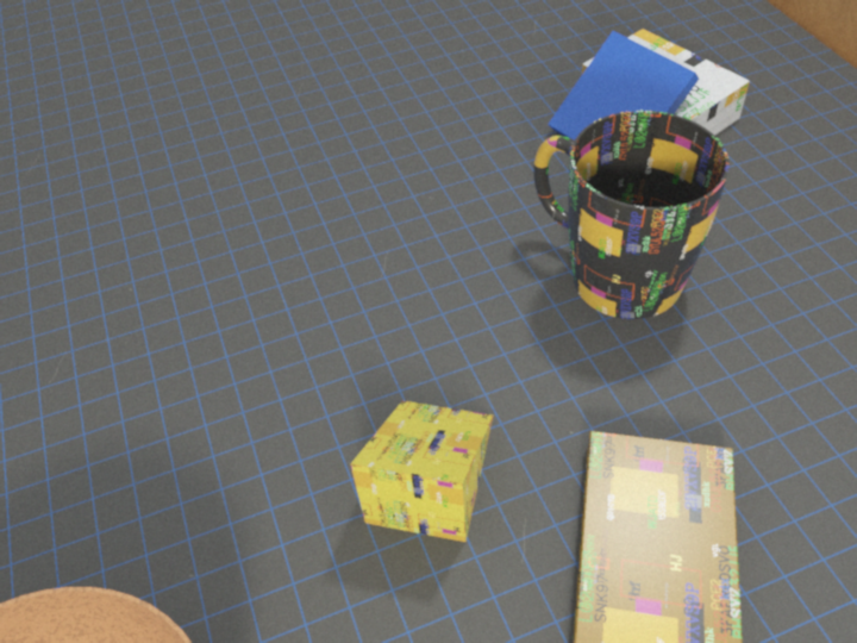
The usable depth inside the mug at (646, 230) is 0.103 metres.
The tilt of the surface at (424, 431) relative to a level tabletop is 37°.
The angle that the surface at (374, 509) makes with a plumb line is 0°.
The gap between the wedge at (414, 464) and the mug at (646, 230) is 0.108 metres.
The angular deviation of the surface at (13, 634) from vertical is 10°.
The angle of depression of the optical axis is 50°.
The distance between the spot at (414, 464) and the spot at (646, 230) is 0.191 metres.
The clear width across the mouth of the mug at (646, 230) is 0.088 metres.
